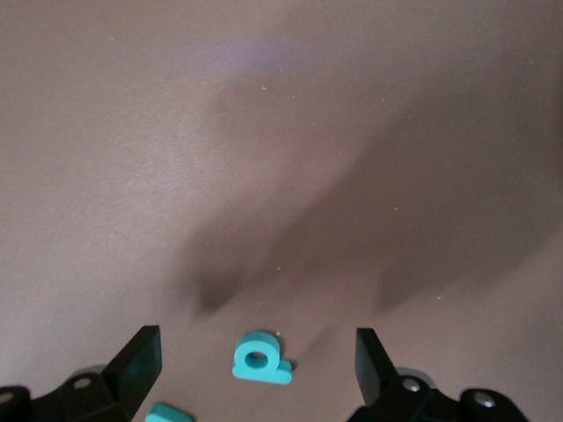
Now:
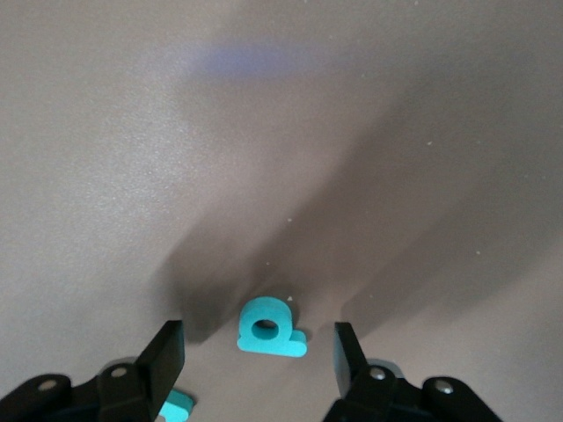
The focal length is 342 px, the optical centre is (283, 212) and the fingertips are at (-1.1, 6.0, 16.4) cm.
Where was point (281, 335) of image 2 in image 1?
[270, 365]
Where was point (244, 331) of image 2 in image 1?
[238, 361]
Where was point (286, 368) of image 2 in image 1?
[273, 395]
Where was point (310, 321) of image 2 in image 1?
[295, 351]
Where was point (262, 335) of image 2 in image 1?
[253, 364]
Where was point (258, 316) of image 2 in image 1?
[250, 348]
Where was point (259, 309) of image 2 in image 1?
[252, 342]
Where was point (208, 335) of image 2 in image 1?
[207, 362]
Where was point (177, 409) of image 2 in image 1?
out of view
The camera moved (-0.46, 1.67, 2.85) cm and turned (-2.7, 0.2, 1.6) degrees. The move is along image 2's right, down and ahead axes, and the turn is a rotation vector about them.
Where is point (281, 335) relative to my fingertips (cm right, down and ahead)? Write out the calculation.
Same point in image 1: (270, 365)
Lens distortion: small, but the parallax is too slight for a reliable depth
Estimated depth ~ 15.1 cm
Right of the camera = (x - centre x) * depth / focal length = (281 - 283) * 15.1 / 342 = -0.1 cm
Down from the camera = (y - centre y) * depth / focal length = (335 - 212) * 15.1 / 342 = 5.4 cm
From the fingertips = (right, down, depth) - fingertips = (-0.1, 5.4, 15.1) - (-1.1, 6.0, 16.4) = (1.0, -0.6, -1.3) cm
Is that point where the fingertips would close? yes
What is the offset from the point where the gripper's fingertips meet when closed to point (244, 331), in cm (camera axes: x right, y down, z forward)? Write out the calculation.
Same point in image 1: (238, 361)
Lens distortion: small, but the parallax is too slight for a reliable depth
Estimated depth ~ 15.0 cm
Right of the camera = (x - centre x) * depth / focal length = (244 - 283) * 15.0 / 342 = -1.7 cm
Down from the camera = (y - centre y) * depth / focal length = (331 - 212) * 15.0 / 342 = 5.2 cm
From the fingertips = (right, down, depth) - fingertips = (-1.7, 5.2, 15.0) - (-1.1, 6.0, 16.4) = (-0.6, -0.8, -1.4) cm
Is that point where the fingertips would close? yes
